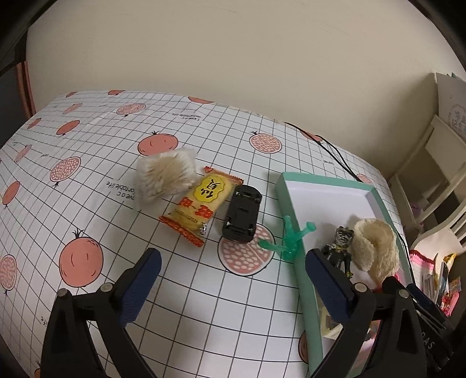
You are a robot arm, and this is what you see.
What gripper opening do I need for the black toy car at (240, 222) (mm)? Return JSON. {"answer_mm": 34}
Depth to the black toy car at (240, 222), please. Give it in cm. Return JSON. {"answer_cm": 18.5}
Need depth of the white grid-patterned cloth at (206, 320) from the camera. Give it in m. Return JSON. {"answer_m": 0.142}
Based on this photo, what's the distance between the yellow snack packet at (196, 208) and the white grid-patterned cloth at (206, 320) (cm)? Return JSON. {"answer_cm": 11.7}
